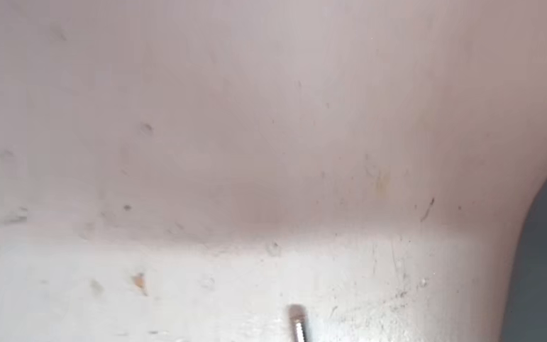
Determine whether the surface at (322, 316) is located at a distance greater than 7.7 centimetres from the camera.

Yes.

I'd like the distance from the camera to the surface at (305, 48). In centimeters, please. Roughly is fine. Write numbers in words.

Fourteen centimetres.

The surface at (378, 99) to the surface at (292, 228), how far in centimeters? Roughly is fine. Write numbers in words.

Four centimetres.

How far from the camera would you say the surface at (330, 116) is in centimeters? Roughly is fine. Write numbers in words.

Fourteen centimetres.

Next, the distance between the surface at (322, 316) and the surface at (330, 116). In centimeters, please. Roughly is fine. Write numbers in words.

Six centimetres.

